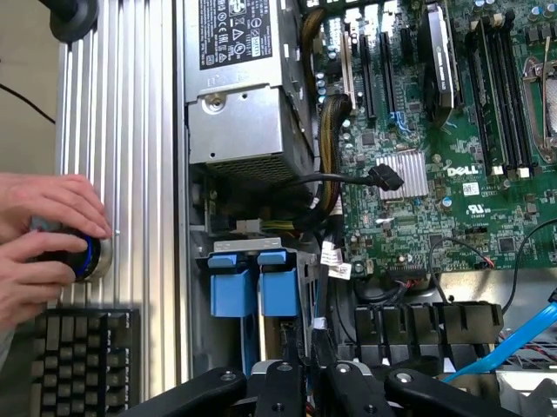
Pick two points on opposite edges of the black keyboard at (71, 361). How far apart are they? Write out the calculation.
Actual size ≈ 12.1 cm
Endpoints: (33, 361), (137, 361)
Size in the image = 137 - 33 = 104 px
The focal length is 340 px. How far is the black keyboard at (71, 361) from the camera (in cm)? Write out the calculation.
Distance = focal length × actual size / size in the image = 340 × 12.1 / 104 = 39.6 cm
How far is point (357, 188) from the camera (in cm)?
34.2
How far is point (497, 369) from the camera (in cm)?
23.1
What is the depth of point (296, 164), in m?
0.253
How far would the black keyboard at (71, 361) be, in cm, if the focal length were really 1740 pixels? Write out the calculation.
Distance = focal length × actual size / size in the image = 1740 × 12.1 / 104 = 202.4 cm
